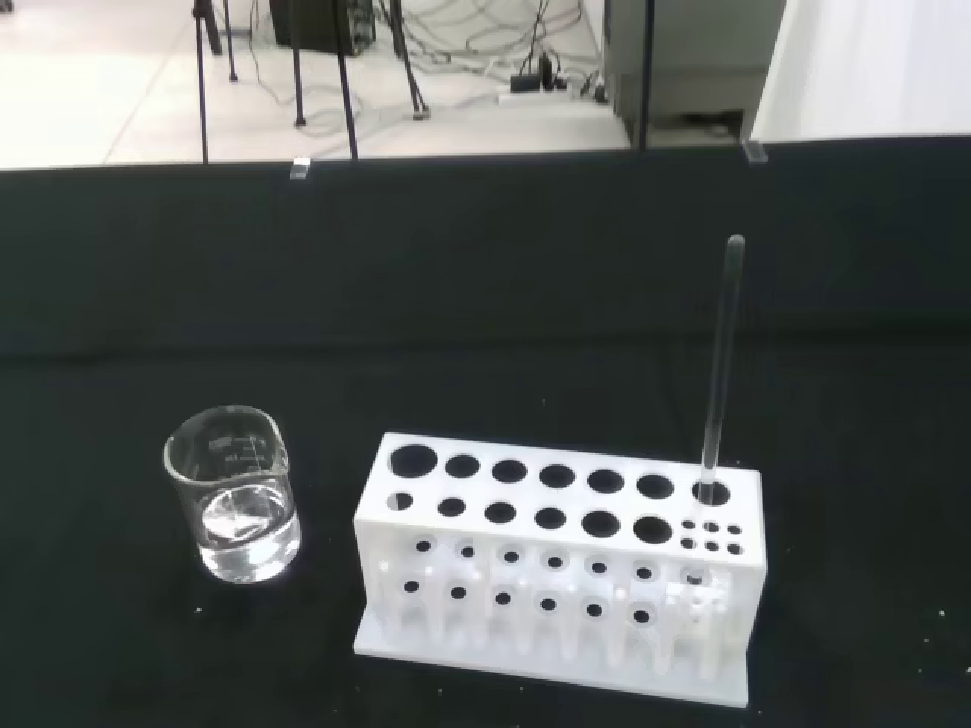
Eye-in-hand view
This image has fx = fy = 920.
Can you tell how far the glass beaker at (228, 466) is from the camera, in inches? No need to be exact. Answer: 24 inches
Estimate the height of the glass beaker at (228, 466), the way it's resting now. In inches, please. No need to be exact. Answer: 4 inches
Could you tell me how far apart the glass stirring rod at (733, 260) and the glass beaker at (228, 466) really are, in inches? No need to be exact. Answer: 13 inches
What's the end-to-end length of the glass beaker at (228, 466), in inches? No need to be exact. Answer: 4 inches
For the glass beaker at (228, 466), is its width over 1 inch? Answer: Yes
